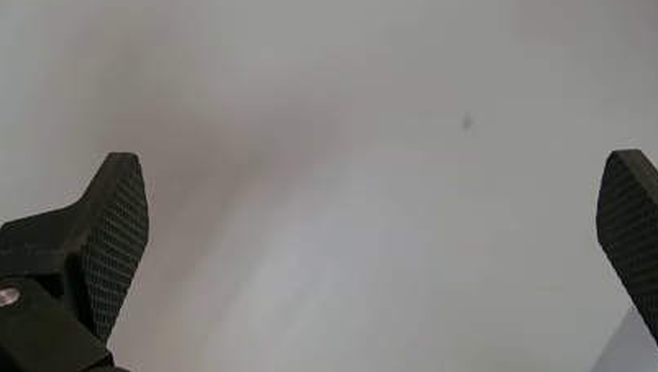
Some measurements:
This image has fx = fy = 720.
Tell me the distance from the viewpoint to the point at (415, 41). Approximately 18.9 inches.
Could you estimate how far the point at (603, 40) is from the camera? Approximately 20.1 inches.
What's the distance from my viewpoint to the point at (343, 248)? Approximately 18.4 inches.
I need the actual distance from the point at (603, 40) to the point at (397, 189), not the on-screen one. Approximately 7.4 inches.
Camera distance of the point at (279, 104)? Approximately 18.2 inches.
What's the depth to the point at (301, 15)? Approximately 18.3 inches.
